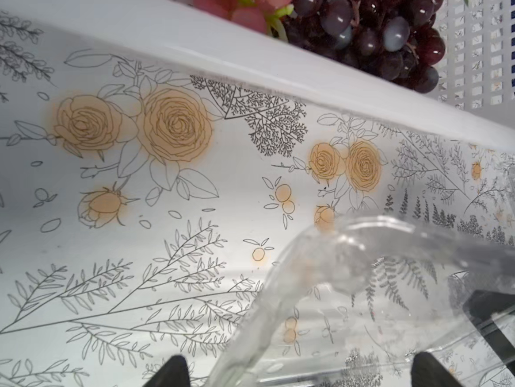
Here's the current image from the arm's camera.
Q: If the gripper were to line up with the white basket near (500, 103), would it shift left or right?
A: Easy: right.
Q: What advance is still needed to bring the fingertips level with the white basket?
A: Approximately 18.4 cm.
